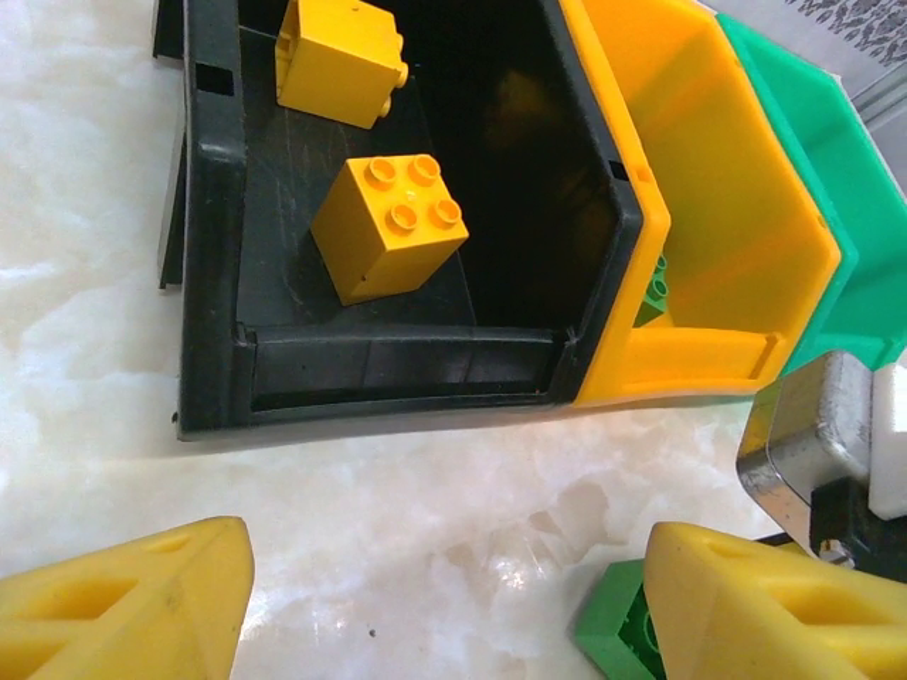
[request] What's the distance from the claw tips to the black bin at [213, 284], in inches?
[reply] about 2.7 inches
